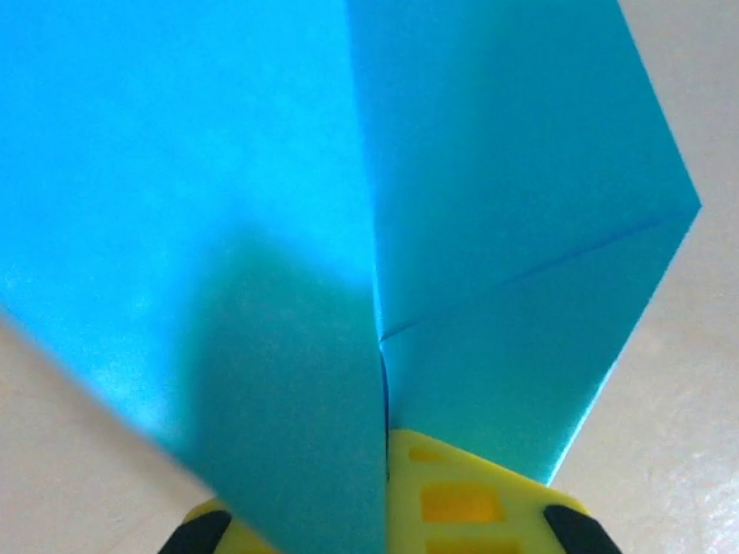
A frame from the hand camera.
1. What's the depth to the spot at (532, 73)? A rough figure will do.
3 inches
2. Estimate the distance from the camera to the spot at (702, 172). A rough figure will do.
3 inches
3. Which has more distance from the camera: the spot at (191, 488) or the spot at (660, 184)?
the spot at (191, 488)
